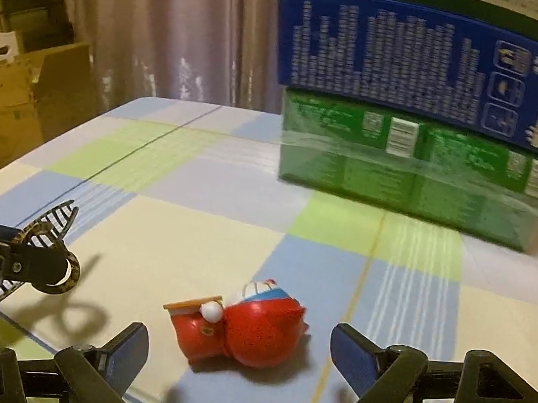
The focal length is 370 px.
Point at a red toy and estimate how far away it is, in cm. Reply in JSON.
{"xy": [255, 328], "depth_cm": 17.2}
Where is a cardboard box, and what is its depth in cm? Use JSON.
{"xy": [22, 103], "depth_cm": 88.2}
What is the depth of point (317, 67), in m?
0.28
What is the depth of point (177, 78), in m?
1.47
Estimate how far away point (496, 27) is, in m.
0.20
